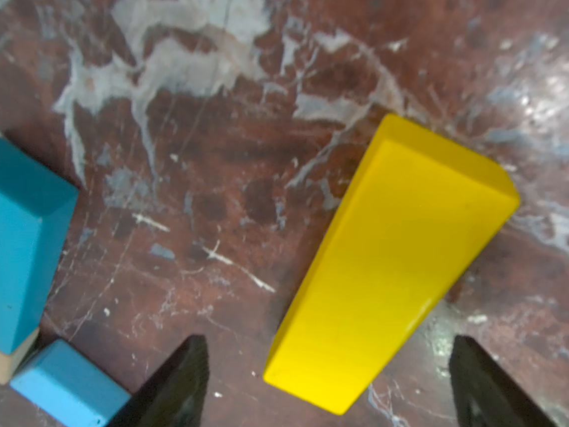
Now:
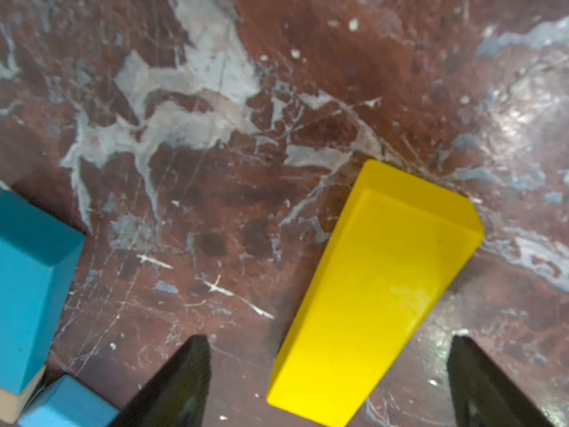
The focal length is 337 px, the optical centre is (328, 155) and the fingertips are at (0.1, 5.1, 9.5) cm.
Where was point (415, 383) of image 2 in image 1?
[424, 372]
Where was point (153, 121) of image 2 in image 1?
[152, 61]
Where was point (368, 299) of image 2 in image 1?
[379, 274]
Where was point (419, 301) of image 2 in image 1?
[436, 279]
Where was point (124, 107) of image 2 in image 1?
[121, 45]
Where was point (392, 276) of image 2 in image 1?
[406, 251]
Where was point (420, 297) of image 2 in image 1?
[437, 274]
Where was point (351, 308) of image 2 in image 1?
[358, 286]
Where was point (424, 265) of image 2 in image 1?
[446, 237]
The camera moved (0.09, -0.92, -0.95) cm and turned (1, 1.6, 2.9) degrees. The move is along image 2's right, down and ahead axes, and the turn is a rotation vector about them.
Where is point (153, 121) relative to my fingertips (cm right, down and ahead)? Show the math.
In image 1: (152, 61)
Lens distortion: small, but non-square pixels can throw off triangulation
Estimated depth ~ 9.3 cm
Right of the camera = (x - centre x) * depth / focal length = (153 - 328) * 9.3 / 337 = -4.8 cm
Down from the camera = (y - centre y) * depth / focal length = (121 - 155) * 9.3 / 337 = -0.9 cm
From the fingertips = (right, down, depth) - fingertips = (-4.8, -0.9, 9.3) - (0.1, 5.1, 9.5) = (-4.9, -6.0, -0.2) cm
If I closed now, would that point be between the fingertips? no
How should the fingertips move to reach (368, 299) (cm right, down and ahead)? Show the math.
In image 1: (379, 274)
Lens distortion: small
Corrected for the turn = (379, 274) rotated by (-1, -1.6, -2.9) degrees = (376, 278)
Parallax in y = 278 - 299 = -21 px
Pixels from centre = 278 - 155 = 123 px
Depth = (focal length * move down - pixels from centre * move ahead) / parallax = (337 * (-0.92) - 123 * (-0.95)) / (-21) = (-310.04 - (-116.85)) / (-21) = -193.19 / (-21) = 9.2 cm
Right of the camera ~ 1.1 cm
Down from the camera ~ 3.7 cm
From the fingertips = (right, down, depth) - fingertips = (1.1, 3.7, 9.2) - (0.1, 5.1, 9.5) = (1.0, -1.4, -0.3) cm
If I closed now, would that point be between the fingertips? maybe
